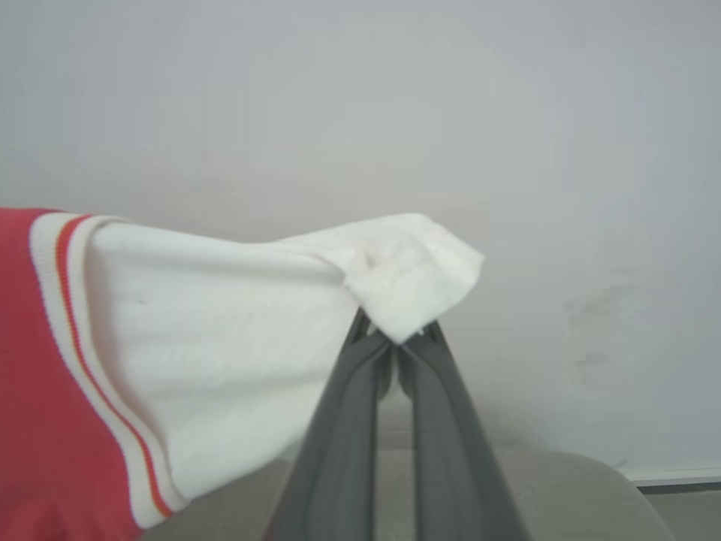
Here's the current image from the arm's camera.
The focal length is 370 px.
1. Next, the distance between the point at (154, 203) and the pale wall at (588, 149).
Approximately 42.8 cm.
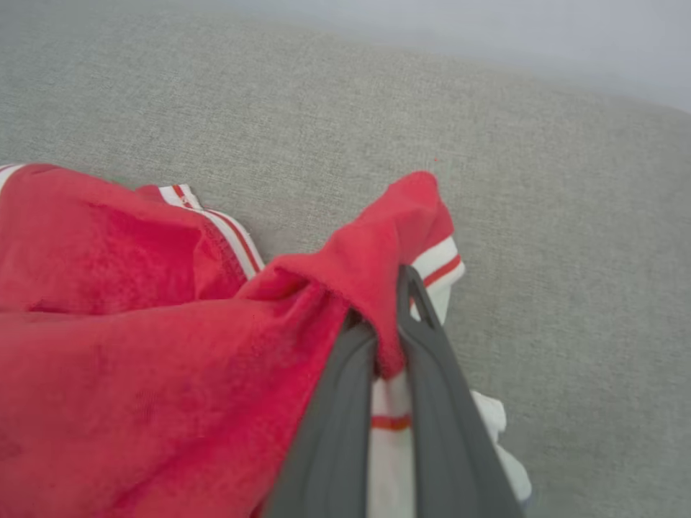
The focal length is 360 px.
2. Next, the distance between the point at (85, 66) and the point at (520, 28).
Approximately 39.4 cm.
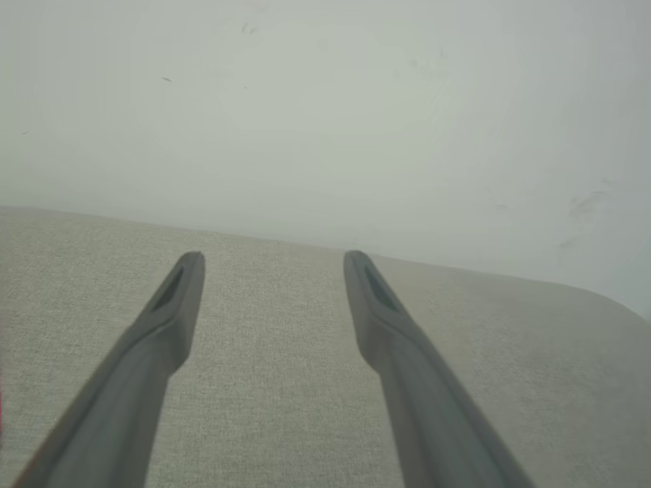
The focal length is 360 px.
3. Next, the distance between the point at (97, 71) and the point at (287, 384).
Approximately 50.9 cm.
